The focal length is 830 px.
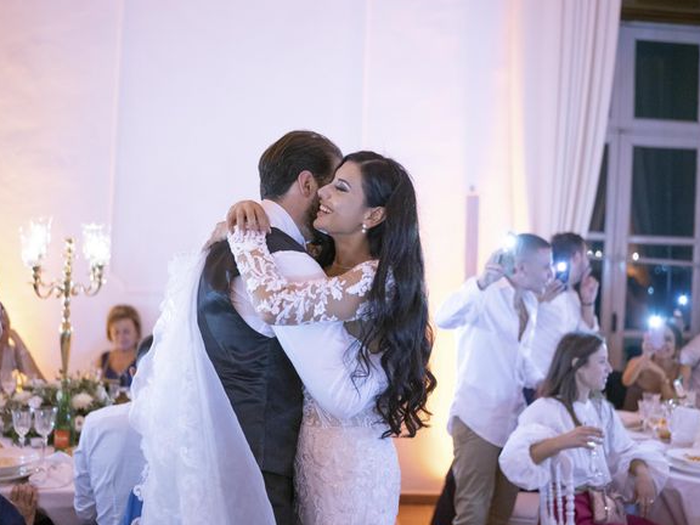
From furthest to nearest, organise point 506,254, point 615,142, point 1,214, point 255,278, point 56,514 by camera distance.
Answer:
point 615,142 > point 1,214 > point 506,254 > point 56,514 > point 255,278

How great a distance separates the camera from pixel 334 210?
2016 millimetres

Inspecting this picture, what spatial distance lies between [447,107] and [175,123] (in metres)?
1.80

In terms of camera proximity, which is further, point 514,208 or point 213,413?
point 514,208

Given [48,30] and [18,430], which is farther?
[48,30]

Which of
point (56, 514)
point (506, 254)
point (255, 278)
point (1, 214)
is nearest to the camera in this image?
point (255, 278)

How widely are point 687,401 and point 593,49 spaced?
255 centimetres

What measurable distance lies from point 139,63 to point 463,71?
2.14 m

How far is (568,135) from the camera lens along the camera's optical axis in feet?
18.3

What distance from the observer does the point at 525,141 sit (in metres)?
5.50

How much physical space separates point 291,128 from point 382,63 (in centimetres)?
74

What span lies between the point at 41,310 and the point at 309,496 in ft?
12.8

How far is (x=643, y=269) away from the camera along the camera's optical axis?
6.35 m

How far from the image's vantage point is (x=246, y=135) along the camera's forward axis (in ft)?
17.9

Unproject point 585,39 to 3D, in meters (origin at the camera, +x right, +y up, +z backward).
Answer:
(1.59, 1.51, -5.56)

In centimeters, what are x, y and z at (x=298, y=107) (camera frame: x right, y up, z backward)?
(-34, 103, -548)

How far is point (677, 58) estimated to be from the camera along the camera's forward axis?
21.0 ft

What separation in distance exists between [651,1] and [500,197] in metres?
1.96

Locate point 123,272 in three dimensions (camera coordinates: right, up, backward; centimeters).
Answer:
(-148, -7, -542)

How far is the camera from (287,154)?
81.3 inches

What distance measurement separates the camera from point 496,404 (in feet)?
12.3

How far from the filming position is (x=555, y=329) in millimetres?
4476

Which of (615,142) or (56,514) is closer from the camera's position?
(56,514)
